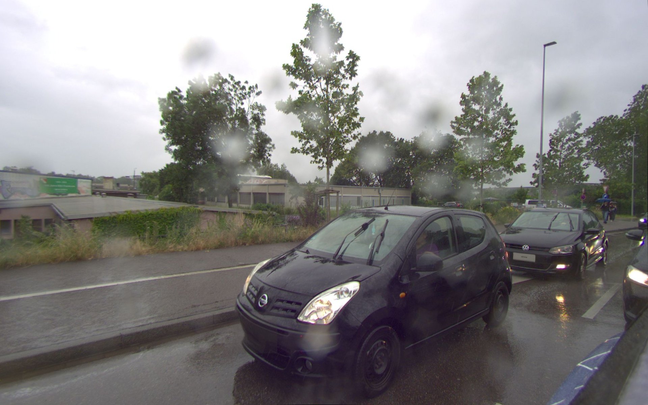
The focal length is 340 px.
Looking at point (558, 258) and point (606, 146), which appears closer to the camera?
point (558, 258)

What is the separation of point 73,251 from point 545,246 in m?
9.39

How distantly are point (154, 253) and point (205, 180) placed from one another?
81.7ft

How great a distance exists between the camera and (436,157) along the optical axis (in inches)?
2437

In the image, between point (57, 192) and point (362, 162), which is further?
point (362, 162)

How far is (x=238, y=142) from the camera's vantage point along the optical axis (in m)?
35.0

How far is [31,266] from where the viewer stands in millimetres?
5916

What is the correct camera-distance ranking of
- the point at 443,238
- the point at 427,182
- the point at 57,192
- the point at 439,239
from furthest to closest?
the point at 427,182 > the point at 57,192 > the point at 439,239 > the point at 443,238

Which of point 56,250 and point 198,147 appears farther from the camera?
point 198,147

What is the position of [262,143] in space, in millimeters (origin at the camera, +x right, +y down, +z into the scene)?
(-6318, -5793, 36708)

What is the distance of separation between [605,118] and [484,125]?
41.6m

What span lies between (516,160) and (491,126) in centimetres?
244

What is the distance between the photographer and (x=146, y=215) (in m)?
17.8

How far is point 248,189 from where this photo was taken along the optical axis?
5520 cm

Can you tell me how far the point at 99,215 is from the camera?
54.3ft

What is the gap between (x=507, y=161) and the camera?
60.4 feet

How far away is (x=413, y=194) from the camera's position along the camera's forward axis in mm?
72390

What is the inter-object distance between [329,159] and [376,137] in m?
64.0

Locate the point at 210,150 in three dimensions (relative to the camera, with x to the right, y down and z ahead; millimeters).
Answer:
(-10728, -4517, 32889)

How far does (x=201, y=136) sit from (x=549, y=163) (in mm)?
30097

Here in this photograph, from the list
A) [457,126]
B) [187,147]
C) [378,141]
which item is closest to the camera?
[457,126]

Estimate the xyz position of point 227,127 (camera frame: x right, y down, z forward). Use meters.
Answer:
(-9.67, -7.19, 35.26)

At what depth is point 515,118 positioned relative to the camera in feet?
63.3
